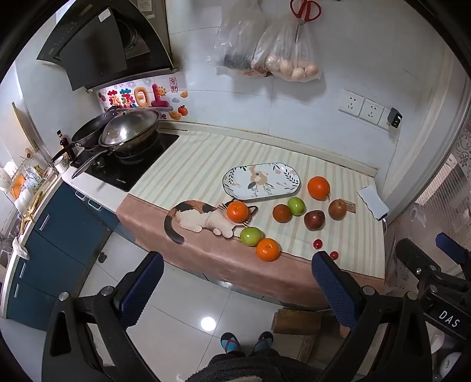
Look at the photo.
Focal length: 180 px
Input: Thinking about their actual sizes, which is smaller, the orange at (267, 248) or the oval plate at (250, 182)?
Output: The orange
Input: The orange at (267, 248) is fixed. To meet it, should the striped cloth at (192, 169) go farther from the camera or closer to the camera? Reply with one of those two words.
Output: Closer
Input: which way does the green apple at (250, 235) move in the image to get to the striped cloth at (192, 169), up or down?
Output: Up
Input: For the striped cloth at (192, 169) to reach the green apple, which depth direction relative to the camera is needed: farther or closer?
Output: Closer
Input: Taking the striped cloth at (192, 169) as the reference point, is the orange at (267, 248) to the right or to the left in the picture?
Output: Right
Input: Image-space vertical direction of the orange at (267, 248) relative to the striped cloth at (192, 169): up or down?
Output: Down
Input: Is the green apple narrow enough for a 8 cm grip?
Output: Yes
Input: Considering the location of the oval plate at (250, 182), what displacement along the camera's left/right, up/down and forward/back would the orange at (267, 248) need to reach it?
Output: Left 2.9 cm / up 19.0 cm / forward 19.4 cm
